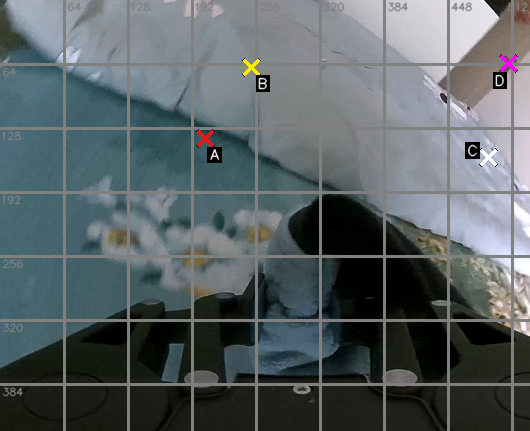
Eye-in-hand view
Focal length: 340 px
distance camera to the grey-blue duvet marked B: 35.6 centimeters
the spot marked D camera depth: 217.1 centimeters
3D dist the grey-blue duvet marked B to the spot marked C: 91.1 centimeters
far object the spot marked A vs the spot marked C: the spot marked C
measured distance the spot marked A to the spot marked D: 308.2 centimeters
